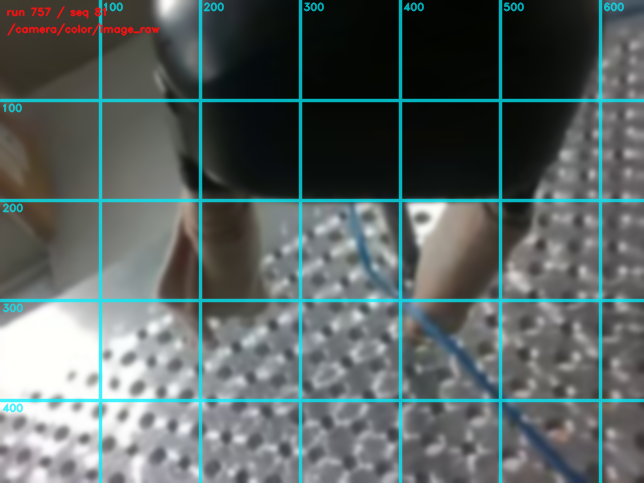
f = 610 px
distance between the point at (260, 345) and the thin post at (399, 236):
81 mm
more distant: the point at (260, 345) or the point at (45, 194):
the point at (45, 194)
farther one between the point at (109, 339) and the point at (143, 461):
the point at (109, 339)
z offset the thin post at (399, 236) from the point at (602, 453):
65 mm
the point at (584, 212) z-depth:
277 mm
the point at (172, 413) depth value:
271 mm
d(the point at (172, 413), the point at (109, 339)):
66 mm
